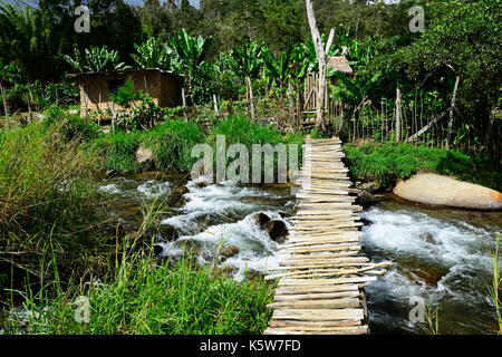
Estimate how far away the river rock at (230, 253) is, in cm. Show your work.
Edge pixels: (219, 255), (238, 248)
Real size: about 27.4 cm
Size in the image = sqrt((238 - 219)^2 + (255 - 248)^2) = 20 px
Focal length: about 340 px
Depth = focal length * real size / size in the image = 340 * 27.4 / 20 = 465.8 cm
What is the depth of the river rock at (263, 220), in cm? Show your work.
Edge pixels: (254, 219), (270, 219)
Real size: about 26.5 cm
Size in the image = 270 - 254 = 16 px
Depth = focal length * real size / size in the image = 340 * 26.5 / 16 = 563.1 cm
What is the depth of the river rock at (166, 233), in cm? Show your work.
Edge pixels: (157, 232), (178, 232)
Real size: about 34.2 cm
Size in the image = 178 - 157 = 21 px
Depth = focal length * real size / size in the image = 340 * 34.2 / 21 = 553.7 cm
